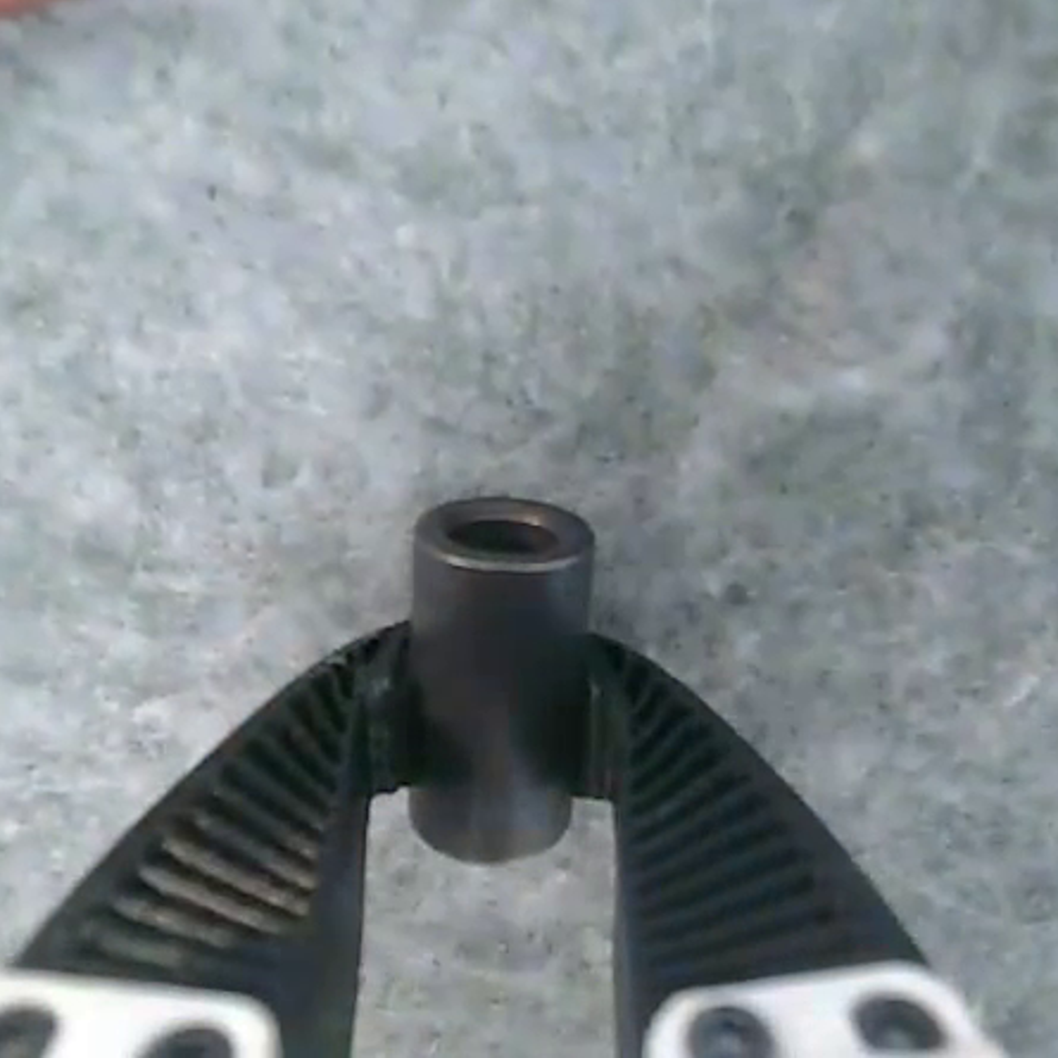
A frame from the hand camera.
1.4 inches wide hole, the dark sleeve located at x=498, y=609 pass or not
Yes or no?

Yes

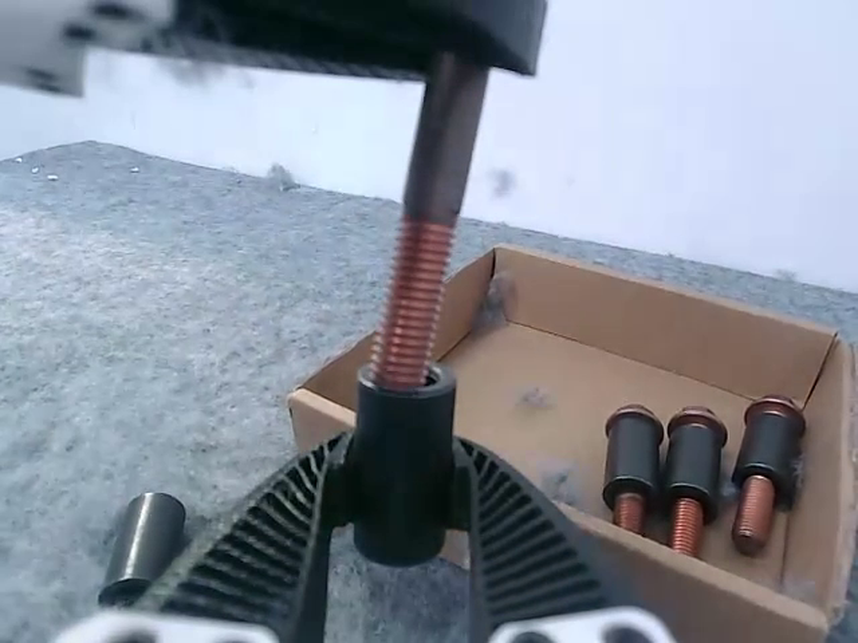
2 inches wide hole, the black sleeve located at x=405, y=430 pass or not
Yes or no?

Yes

